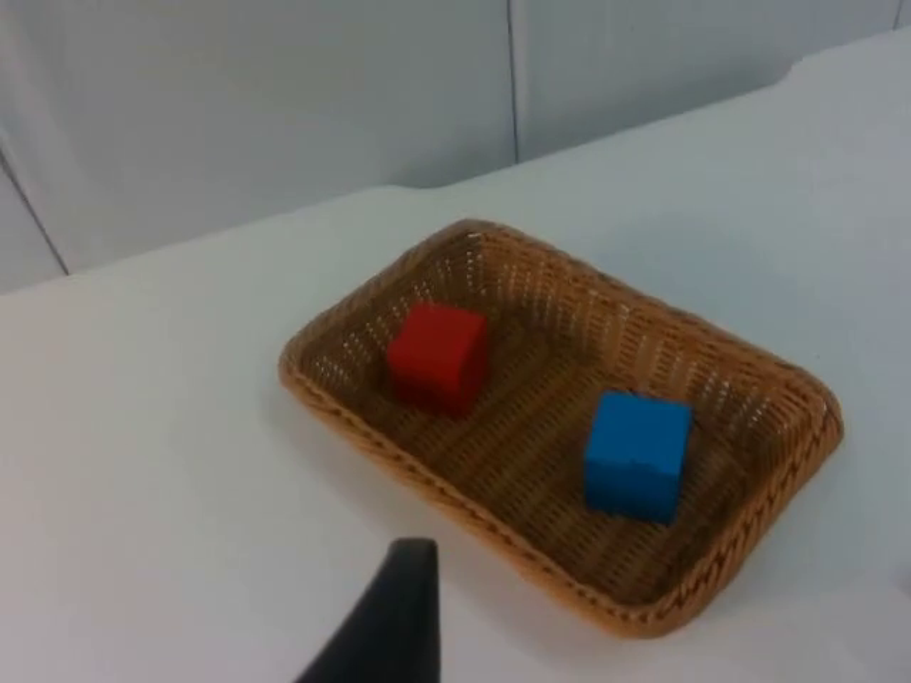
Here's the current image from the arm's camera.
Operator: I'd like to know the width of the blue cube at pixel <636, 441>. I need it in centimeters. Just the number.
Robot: 5.0
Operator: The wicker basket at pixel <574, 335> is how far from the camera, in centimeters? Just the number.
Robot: 58.6
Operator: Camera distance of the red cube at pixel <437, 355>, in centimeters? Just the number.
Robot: 53.3
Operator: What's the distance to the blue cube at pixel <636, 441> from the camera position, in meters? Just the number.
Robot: 0.472
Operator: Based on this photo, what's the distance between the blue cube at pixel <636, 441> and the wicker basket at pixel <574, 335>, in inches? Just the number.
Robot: 5.1
